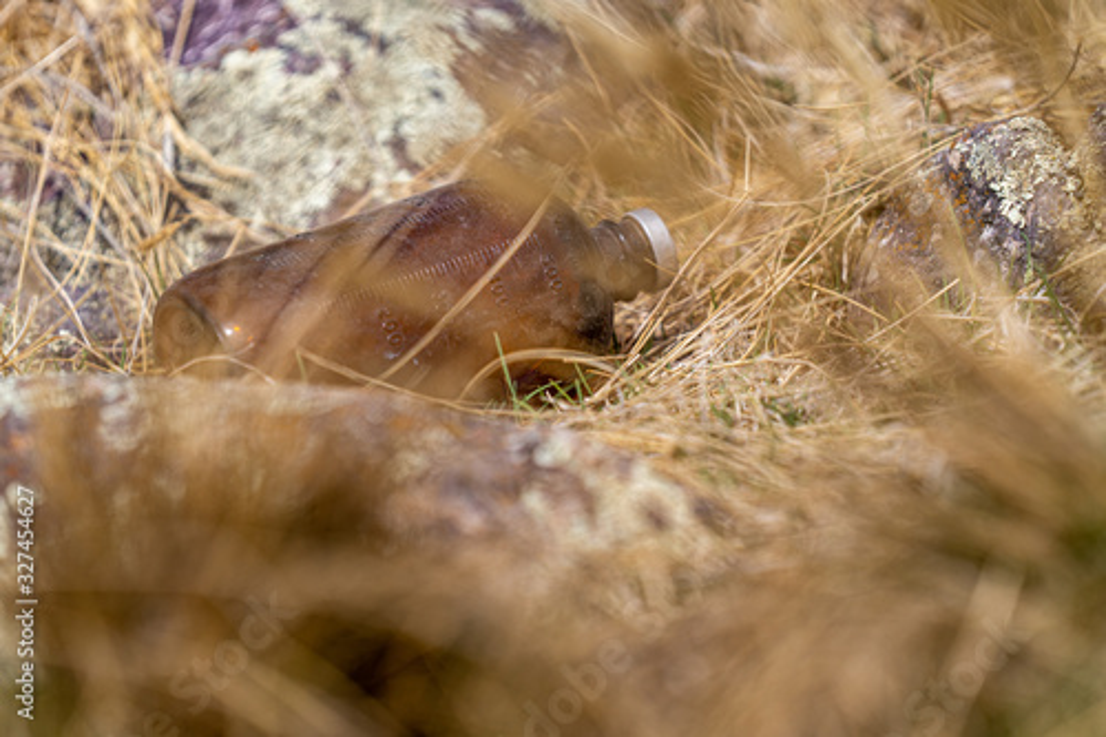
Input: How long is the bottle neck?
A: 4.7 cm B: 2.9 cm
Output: B
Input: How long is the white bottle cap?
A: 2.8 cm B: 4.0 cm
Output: A
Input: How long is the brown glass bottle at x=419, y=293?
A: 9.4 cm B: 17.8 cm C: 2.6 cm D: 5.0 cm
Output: B
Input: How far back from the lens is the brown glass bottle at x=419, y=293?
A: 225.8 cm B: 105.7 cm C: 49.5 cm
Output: C
